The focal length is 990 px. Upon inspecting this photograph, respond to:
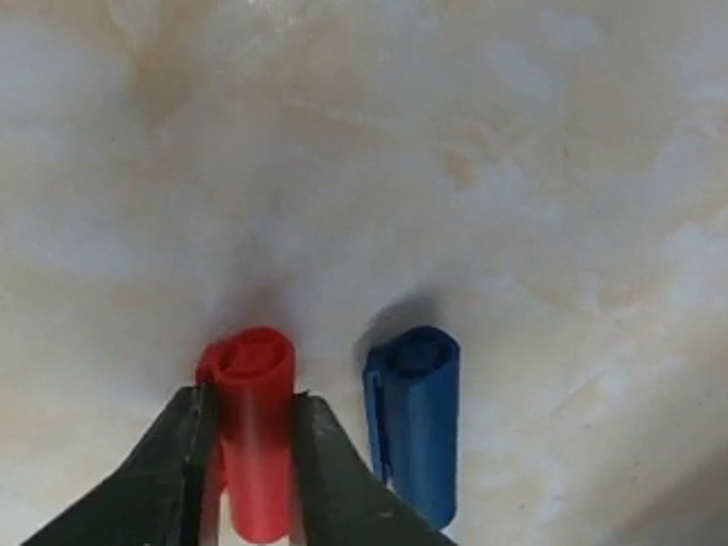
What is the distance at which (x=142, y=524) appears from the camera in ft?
0.30

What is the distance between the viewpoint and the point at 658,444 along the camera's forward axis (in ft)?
0.63

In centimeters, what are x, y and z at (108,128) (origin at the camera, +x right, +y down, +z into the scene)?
(-3.2, -1.8, 11.9)

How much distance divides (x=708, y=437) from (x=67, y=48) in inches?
5.64

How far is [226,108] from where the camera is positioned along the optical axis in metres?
0.12

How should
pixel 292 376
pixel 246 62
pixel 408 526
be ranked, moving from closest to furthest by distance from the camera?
pixel 408 526, pixel 246 62, pixel 292 376

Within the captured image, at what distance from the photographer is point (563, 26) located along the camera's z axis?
12.8cm

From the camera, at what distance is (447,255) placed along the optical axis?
0.484 feet

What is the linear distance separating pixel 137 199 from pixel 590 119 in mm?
62

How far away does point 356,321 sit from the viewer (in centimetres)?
15.1

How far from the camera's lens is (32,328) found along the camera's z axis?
0.14 m

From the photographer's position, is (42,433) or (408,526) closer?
(408,526)

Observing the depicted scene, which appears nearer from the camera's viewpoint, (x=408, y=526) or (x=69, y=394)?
(x=408, y=526)

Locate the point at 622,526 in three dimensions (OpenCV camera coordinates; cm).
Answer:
(5.2, 5.2, 20.9)

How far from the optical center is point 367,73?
12.4cm

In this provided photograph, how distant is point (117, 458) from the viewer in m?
0.16

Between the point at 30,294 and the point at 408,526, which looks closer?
the point at 408,526

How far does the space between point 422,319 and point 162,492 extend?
0.212ft

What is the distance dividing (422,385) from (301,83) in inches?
1.94

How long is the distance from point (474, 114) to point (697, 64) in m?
0.03

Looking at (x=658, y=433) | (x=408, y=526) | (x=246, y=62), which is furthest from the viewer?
(x=658, y=433)

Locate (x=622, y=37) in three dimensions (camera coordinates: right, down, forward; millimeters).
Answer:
(33, -30, 132)

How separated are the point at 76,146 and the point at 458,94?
0.05 metres
